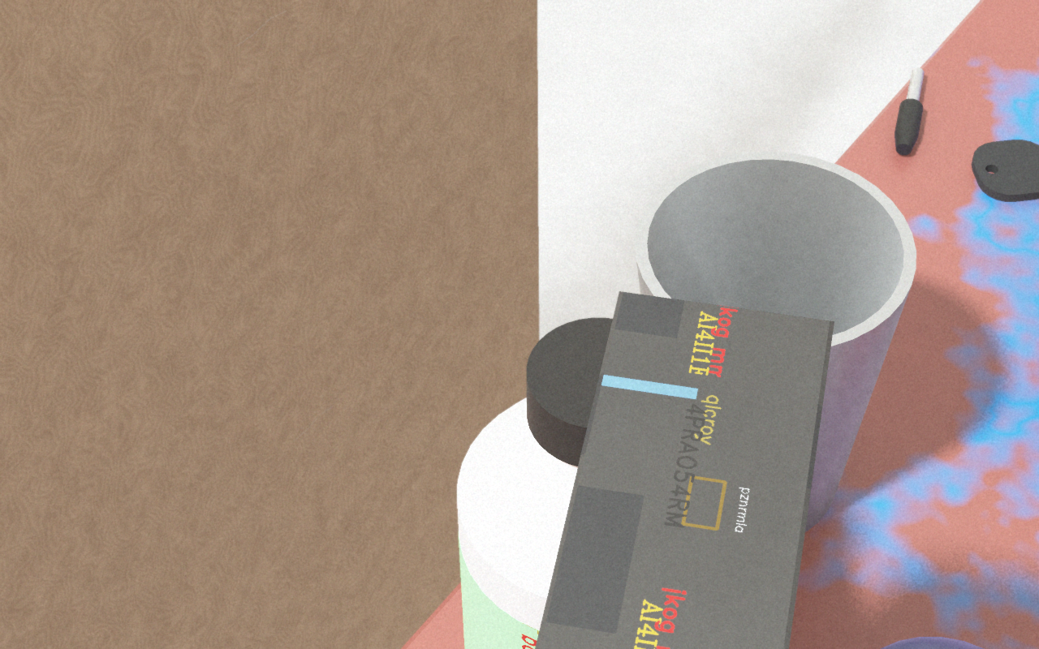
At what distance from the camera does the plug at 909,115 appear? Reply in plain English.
The camera is 0.654 metres from the plug at 909,115.
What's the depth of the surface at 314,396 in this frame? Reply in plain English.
That's 1.064 metres.
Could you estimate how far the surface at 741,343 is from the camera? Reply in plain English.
The depth is 0.350 metres.
